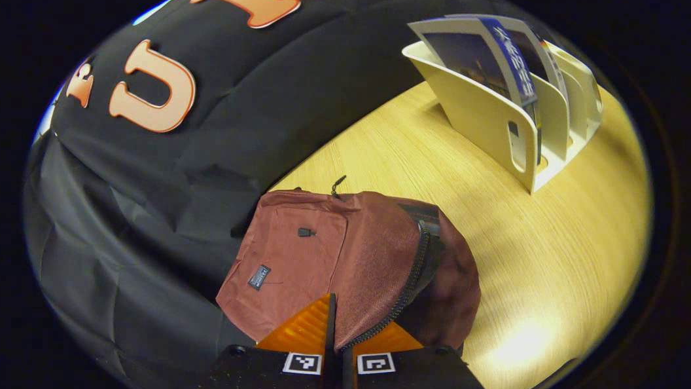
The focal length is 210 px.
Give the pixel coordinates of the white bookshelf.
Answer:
[506, 122]

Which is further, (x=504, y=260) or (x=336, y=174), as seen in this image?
(x=336, y=174)

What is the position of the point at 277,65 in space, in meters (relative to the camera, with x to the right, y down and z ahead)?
(-0.140, -0.328, 0.361)

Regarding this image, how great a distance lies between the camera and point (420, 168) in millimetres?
355

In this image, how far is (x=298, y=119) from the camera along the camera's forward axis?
1.640 feet

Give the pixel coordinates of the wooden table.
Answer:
(546, 273)

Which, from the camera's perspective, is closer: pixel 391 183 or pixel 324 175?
pixel 391 183

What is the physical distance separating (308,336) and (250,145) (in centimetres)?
55.3

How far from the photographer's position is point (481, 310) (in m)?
0.170

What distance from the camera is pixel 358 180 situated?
0.441 metres

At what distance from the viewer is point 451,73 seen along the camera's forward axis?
7.55 inches

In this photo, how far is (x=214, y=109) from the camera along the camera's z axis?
40.2cm

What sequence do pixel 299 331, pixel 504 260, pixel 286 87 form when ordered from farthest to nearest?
1. pixel 286 87
2. pixel 504 260
3. pixel 299 331

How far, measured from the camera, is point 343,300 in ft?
0.357

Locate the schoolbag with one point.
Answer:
(336,267)

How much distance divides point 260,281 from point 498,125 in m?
0.420

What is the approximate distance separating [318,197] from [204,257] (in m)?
0.502

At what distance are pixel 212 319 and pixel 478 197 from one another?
0.759 m

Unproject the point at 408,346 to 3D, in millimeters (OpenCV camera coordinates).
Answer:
(31, 78, 70)

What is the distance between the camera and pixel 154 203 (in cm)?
46.5
